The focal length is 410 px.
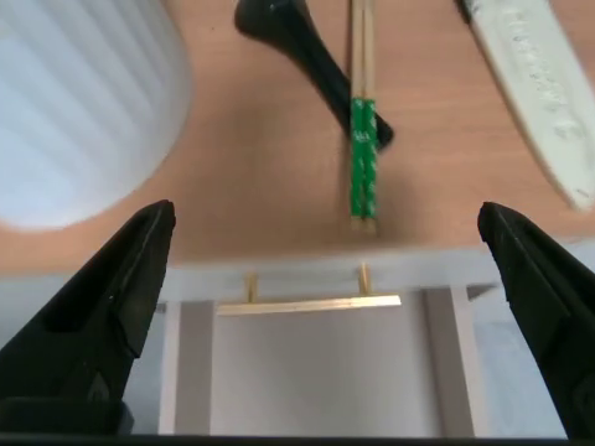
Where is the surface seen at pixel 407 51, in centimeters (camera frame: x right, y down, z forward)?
(8.3, -13.0, 30.3)

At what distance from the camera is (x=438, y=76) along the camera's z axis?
291mm

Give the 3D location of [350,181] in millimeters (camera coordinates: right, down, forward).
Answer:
(34, -27, 261)

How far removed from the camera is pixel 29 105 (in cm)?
16.3

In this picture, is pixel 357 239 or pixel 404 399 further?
pixel 404 399

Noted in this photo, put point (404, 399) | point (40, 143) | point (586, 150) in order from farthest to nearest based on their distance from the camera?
1. point (404, 399)
2. point (586, 150)
3. point (40, 143)

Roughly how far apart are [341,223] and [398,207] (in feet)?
0.123

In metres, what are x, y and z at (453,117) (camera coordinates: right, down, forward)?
(0.106, -0.073, 0.275)

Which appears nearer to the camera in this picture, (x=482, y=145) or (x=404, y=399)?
(x=482, y=145)

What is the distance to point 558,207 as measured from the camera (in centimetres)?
24.6

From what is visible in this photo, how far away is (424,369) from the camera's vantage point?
0.588 meters

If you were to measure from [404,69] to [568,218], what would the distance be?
149mm

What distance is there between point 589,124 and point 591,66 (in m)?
0.055

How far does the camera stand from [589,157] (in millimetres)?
254

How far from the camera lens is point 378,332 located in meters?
0.610

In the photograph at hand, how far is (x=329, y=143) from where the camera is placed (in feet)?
0.899

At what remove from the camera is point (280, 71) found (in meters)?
0.299

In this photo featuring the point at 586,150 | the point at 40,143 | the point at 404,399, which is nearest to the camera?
the point at 40,143

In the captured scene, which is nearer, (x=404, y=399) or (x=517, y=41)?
(x=517, y=41)

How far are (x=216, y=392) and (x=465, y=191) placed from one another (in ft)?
1.554

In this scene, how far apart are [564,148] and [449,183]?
0.076m

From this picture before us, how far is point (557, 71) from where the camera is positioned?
279mm

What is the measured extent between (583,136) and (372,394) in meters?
0.450
